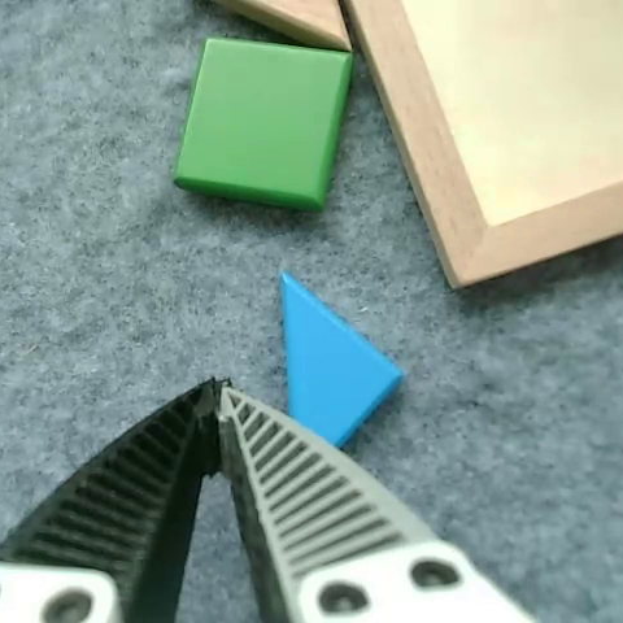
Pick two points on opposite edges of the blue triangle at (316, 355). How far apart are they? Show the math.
True span ~ 1.9 cm
Edges: (288, 389), (344, 323)
Span in the image = sqrt((344 - 288)**2 + (389 - 323)**2) = 87 px
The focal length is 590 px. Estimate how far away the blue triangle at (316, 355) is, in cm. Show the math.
Depth = focal length * true span / span in the image = 590 * 1.9 / 87 = 12.9 cm
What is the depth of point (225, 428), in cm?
11.0
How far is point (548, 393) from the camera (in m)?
0.127
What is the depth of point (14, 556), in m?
0.078
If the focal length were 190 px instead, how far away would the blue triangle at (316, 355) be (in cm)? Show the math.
Depth = focal length * true span / span in the image = 190 * 1.9 / 87 = 4.1 cm
